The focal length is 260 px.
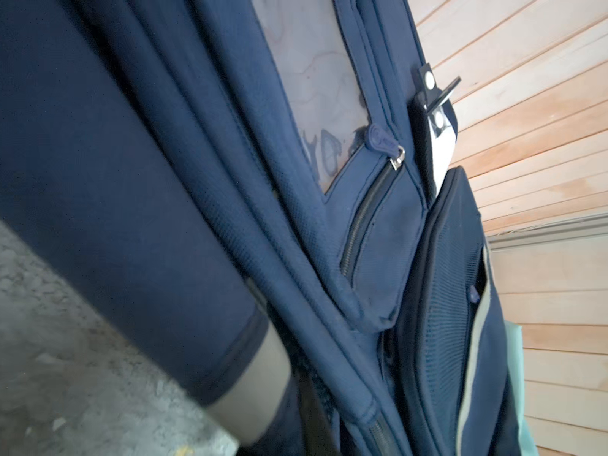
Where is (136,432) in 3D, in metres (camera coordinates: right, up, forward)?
(-0.070, -0.079, 0.099)

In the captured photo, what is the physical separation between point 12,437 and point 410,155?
8.92 inches

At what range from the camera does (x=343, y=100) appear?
130mm

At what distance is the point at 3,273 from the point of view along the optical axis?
8.1cm

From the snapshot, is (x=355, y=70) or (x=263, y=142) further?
(x=355, y=70)

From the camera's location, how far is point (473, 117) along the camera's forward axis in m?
0.47

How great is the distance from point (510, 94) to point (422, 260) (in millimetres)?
436

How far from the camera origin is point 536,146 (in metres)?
0.51

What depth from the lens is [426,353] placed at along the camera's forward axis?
12.4 centimetres

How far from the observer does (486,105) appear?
450 millimetres

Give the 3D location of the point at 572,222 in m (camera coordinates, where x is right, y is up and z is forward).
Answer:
(0.645, 0.012, 0.665)

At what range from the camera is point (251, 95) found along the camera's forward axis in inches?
2.66

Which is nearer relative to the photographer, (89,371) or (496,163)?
(89,371)

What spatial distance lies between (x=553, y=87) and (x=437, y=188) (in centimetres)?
39.4

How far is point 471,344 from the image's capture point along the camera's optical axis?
176 millimetres

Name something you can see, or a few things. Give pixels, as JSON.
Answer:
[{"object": "bag", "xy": [126, 158]}]

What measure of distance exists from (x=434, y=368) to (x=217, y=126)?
0.14m

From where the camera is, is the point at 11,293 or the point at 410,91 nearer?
the point at 11,293
